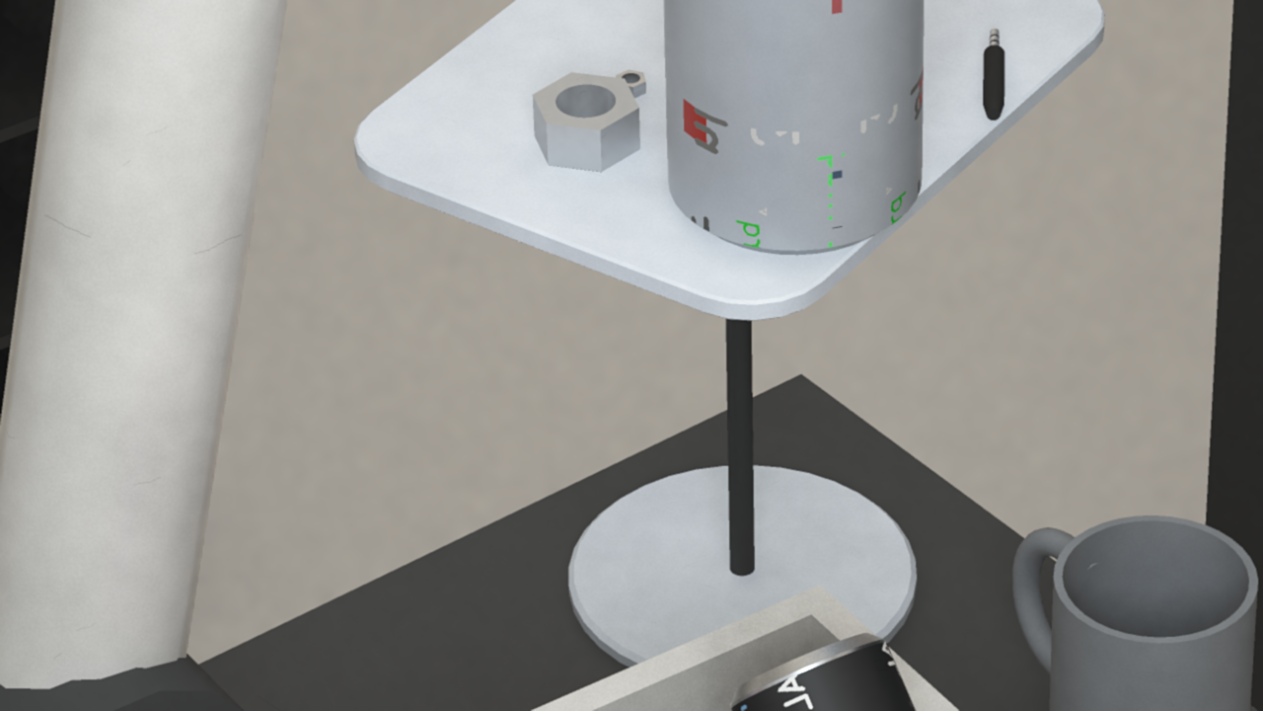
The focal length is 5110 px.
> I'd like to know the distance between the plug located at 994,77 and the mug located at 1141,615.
0.20 meters.
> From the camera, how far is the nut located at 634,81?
1.75 meters.
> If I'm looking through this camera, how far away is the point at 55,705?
1.63 meters.
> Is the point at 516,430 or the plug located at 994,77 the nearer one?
The plug located at 994,77.
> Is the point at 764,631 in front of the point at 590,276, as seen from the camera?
Yes.
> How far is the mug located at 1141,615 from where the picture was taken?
1.79 meters.
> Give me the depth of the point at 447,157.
1.71 meters.
